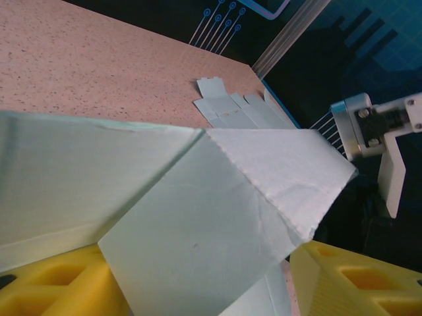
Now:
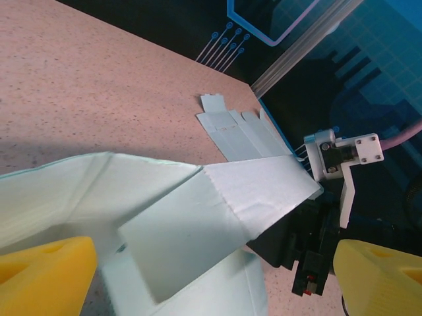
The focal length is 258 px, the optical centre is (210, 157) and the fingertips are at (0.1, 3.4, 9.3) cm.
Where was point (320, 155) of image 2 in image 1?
[354, 125]
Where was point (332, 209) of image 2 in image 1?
[370, 194]
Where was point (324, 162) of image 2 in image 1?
[362, 133]
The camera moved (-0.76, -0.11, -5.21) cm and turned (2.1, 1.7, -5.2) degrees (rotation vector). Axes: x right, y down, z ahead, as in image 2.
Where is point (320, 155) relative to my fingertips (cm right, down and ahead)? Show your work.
In image 1: (354, 125)
Lens distortion: small
Without the rotation = (354, 125) rotated by (-2.1, -1.7, 5.2) degrees = (346, 148)
Parallax in x = 346 − 320 = 26 px
Pixels from centre = 346 − 210 = 136 px
Depth = (focal length × move right − pixels from centre × move ahead) ÷ parallax = (258 × (-0.76) − 136 × (-5.21)) ÷ 26 = (-196.08 − (-708.56)) ÷ 26 = 512.48 ÷ 26 = 19.7 cm
Right of the camera = (x − centre x) × depth ÷ focal length = (320 − 210) × 19.7 ÷ 258 = 8.4 cm
Down from the camera = (y − centre y) × depth ÷ focal length = (155 − 157) × 19.7 ÷ 258 = -0.2 cm
From the fingertips = (right, down, depth) − fingertips = (8.4, -0.2, 19.7) − (0.1, 3.4, 9.3) = (8.3, -3.6, 10.4) cm
Between the fingers? no
